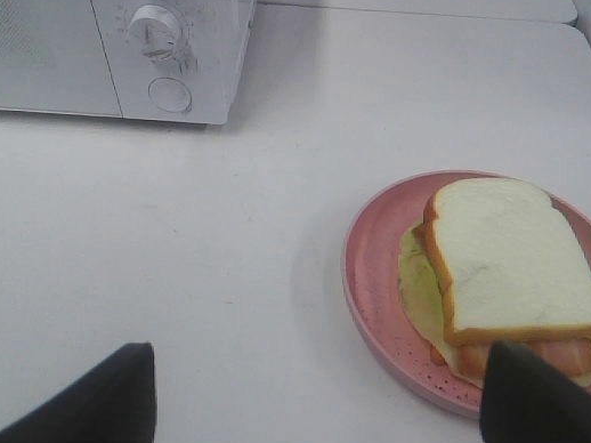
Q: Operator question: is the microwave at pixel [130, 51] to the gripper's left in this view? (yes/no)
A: yes
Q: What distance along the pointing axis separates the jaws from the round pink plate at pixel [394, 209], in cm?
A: 33cm
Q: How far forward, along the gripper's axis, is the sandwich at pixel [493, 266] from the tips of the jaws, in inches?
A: 10in
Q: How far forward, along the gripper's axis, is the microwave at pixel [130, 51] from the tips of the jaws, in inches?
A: 15in
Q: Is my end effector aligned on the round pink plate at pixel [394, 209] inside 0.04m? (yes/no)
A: no
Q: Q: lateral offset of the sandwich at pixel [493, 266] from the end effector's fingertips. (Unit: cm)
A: right: 12cm
